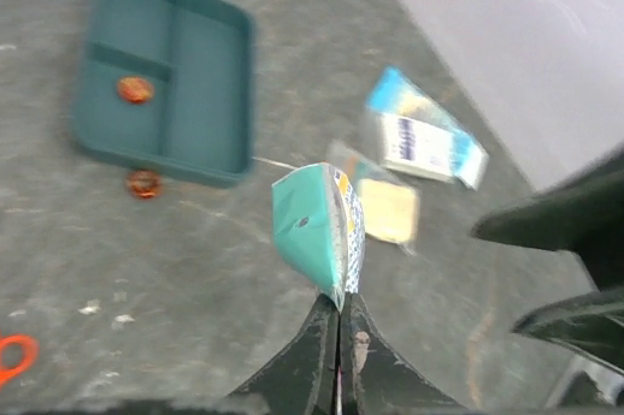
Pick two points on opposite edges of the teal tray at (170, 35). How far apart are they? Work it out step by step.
Actual span: about 15.5 cm
Edge pixels: (84, 56), (251, 90)
Span in the image = sqrt((251 - 84)^2 + (90 - 56)^2) = 170 px
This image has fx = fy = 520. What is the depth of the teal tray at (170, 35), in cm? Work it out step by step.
Distance from the camera = focal length * actual span / span in the image = 520 * 15.5 / 170 = 47.4 cm
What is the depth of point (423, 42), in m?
0.769
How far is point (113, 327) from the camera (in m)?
0.387
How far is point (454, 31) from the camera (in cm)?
77.8
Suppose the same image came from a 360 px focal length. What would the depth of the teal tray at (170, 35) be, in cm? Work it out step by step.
Distance from the camera = focal length * actual span / span in the image = 360 * 15.5 / 170 = 32.8 cm
